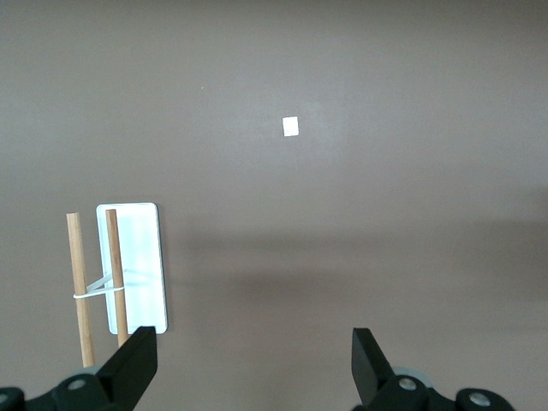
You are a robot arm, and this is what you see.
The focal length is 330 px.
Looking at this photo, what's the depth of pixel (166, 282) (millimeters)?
602
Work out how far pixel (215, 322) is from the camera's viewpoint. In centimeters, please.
60.8
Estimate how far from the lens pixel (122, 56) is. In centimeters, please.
55.7
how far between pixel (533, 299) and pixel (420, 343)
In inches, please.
8.3
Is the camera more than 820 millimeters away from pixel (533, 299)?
No.
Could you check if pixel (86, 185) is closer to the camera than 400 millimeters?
No.
